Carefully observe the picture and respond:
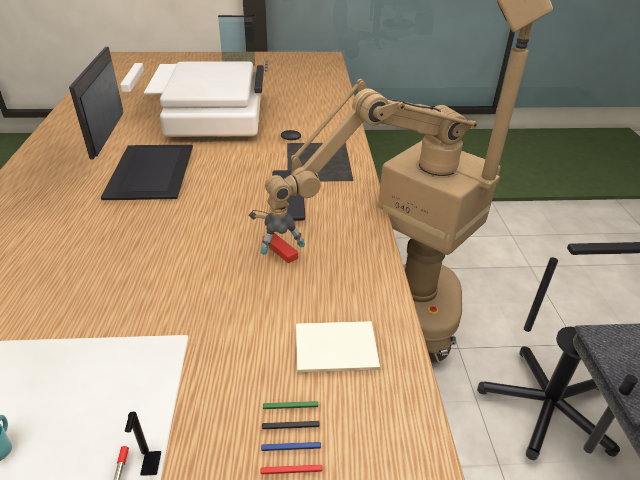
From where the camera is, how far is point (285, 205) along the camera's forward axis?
5.713ft

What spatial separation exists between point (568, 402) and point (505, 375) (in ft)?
0.919

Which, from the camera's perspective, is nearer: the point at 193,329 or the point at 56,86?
the point at 193,329

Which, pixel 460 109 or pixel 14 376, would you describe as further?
pixel 460 109

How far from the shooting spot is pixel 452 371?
239.8 centimetres

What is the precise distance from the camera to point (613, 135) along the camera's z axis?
4382mm

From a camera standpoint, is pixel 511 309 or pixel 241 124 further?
pixel 511 309

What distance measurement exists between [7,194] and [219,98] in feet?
3.426

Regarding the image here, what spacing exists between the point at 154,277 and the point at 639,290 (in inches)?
103.01

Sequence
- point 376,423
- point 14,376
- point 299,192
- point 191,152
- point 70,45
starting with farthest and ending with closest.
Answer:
point 70,45, point 191,152, point 299,192, point 14,376, point 376,423

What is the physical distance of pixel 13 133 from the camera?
4.212m

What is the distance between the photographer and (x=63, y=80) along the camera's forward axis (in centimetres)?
398.1

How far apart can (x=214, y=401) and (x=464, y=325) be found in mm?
1617

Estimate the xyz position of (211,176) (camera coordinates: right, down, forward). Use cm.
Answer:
(-49.7, -29.1, 233.6)

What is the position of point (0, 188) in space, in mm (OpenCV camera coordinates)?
(-1393, -225, 2223)

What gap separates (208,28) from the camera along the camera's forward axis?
149.95 inches

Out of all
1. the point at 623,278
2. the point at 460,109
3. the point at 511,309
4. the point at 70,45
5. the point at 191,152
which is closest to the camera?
the point at 191,152

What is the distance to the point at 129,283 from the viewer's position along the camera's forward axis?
1756mm

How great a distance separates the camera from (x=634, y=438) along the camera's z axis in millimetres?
1598

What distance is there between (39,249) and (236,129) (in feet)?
3.598

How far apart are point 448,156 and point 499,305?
1.178 m

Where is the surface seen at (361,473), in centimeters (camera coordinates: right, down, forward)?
(10.1, 56.6, 123.6)

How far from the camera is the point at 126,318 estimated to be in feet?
5.335
